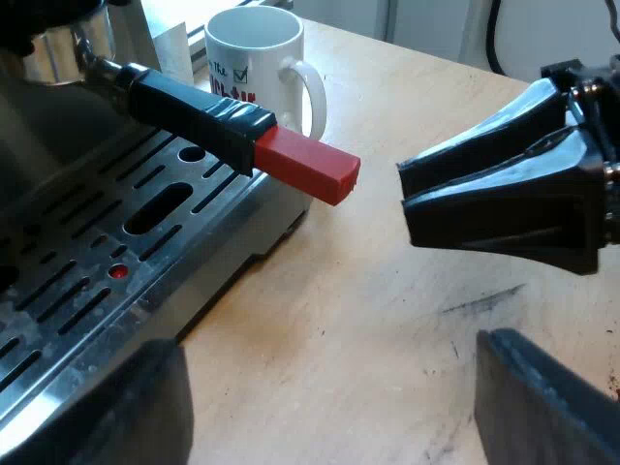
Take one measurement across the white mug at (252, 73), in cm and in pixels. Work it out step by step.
Physical size ≈ 9.0 cm
Opposite edges: (210, 76), (316, 71)
Size in pixels = √((316 − 210)² + (76 − 71)²) = 106 px
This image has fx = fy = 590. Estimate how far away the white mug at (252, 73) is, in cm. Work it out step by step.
Distance from the camera = focal length × physical size / size in pixels = 590 × 9.0 / 106 = 50.1 cm
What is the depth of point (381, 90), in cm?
60.1
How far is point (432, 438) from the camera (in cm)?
33.2
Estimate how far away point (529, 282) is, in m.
0.418
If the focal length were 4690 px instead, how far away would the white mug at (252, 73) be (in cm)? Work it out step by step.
Distance from the camera = focal length × physical size / size in pixels = 4690 × 9.0 / 106 = 398.2 cm
